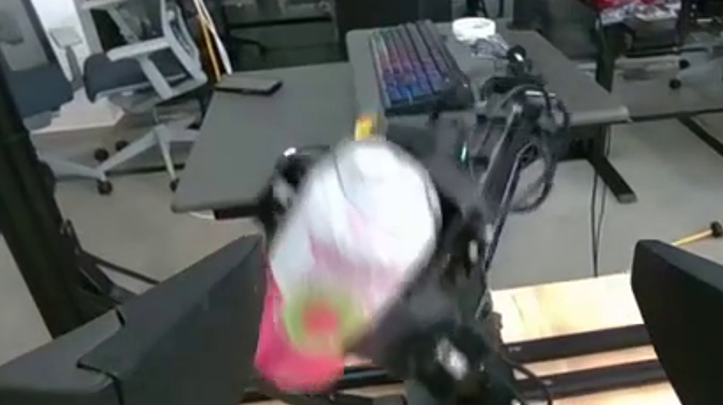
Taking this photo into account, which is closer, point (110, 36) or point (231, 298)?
point (231, 298)

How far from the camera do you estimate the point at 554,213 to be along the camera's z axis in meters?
2.337

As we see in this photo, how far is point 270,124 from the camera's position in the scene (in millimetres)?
1201

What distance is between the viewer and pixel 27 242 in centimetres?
49.1

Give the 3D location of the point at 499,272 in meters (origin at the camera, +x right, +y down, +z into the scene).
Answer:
(0.508, 0.252, 2.069)

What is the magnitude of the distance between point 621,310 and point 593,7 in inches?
78.69

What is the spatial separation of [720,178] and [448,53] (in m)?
1.945

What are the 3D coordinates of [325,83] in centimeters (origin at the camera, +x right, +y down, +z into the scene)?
(-8.4, -28.7, 136.8)

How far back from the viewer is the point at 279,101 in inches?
51.19

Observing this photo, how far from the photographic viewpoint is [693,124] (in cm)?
289.8

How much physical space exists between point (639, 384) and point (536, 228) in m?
1.668

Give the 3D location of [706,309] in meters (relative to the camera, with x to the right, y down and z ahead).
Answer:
(0.052, 0.016, 0.082)

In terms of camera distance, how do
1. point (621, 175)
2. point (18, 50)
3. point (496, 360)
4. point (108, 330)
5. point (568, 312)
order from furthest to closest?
1. point (18, 50)
2. point (621, 175)
3. point (568, 312)
4. point (496, 360)
5. point (108, 330)

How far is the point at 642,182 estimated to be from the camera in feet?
8.123

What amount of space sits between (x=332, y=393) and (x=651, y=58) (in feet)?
11.945

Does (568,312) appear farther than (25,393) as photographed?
Yes

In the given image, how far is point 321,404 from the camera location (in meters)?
0.628

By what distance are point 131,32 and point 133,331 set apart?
10.609 feet

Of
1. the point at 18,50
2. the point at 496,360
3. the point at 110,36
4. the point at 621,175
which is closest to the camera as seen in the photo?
the point at 496,360

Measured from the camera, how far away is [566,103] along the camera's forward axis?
0.968m

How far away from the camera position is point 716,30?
2011mm

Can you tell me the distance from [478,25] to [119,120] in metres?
2.559

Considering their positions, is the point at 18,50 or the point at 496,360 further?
the point at 18,50
